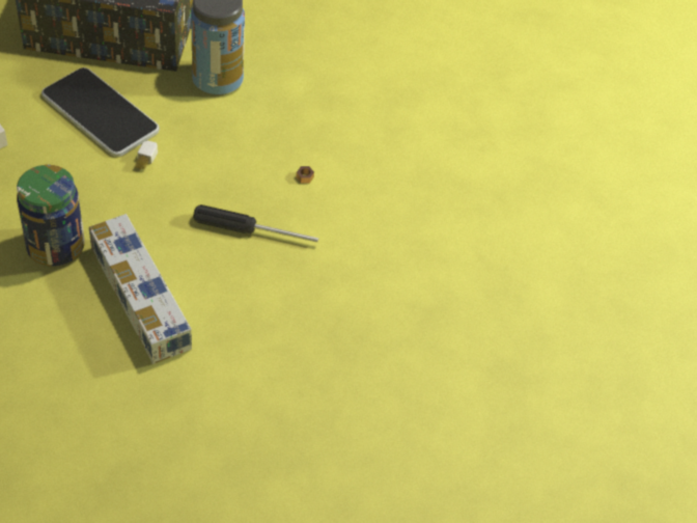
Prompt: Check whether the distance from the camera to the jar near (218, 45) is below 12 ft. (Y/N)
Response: Y

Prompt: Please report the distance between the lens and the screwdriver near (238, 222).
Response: 4 ft

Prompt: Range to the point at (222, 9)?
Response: 5 ft

